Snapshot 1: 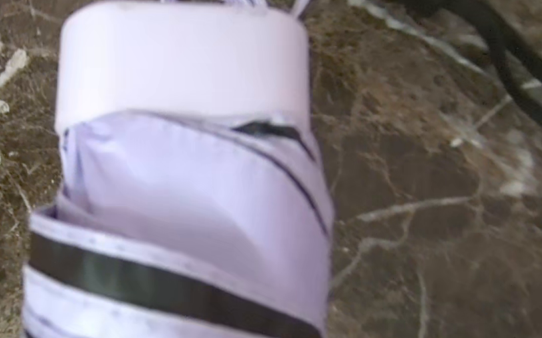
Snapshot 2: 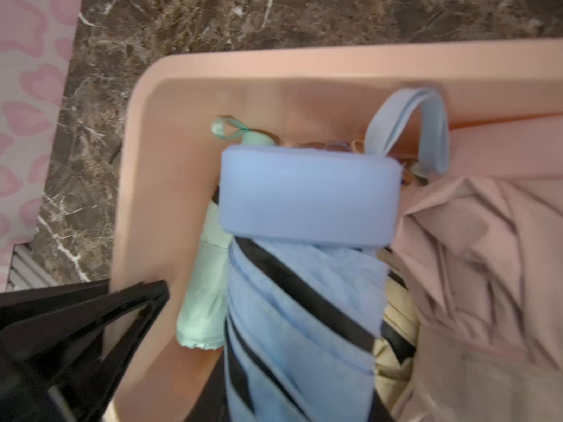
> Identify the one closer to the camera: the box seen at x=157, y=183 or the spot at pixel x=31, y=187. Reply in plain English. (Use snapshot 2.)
The box seen at x=157, y=183 is nearer.
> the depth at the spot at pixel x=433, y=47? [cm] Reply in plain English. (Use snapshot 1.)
Estimated at 22.3 cm.
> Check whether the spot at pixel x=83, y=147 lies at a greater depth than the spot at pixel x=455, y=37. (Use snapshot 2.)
yes
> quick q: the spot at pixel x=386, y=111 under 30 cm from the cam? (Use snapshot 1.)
yes
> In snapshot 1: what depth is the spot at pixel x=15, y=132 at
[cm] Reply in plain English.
Roughly 18.1 cm.
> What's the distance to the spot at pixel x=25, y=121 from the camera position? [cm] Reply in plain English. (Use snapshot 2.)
Around 38.1 cm.
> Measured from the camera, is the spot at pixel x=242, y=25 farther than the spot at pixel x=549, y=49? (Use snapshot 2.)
yes
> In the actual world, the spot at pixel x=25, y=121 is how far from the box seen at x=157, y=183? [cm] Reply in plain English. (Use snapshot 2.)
The distance is about 44.2 cm.
